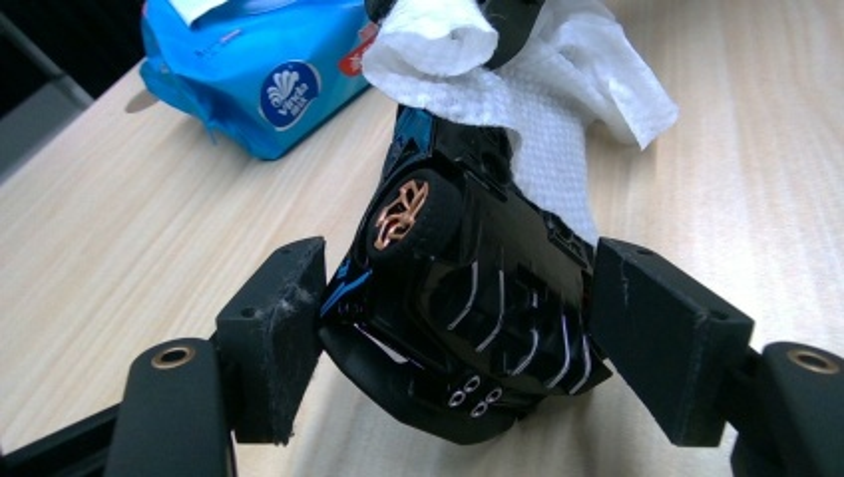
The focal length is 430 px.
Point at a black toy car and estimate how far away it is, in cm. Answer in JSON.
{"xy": [452, 330], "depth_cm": 7.3}
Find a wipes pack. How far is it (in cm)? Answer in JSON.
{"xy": [249, 64], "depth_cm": 20.7}
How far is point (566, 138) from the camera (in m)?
0.145
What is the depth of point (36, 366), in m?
0.198
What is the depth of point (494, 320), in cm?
7.5
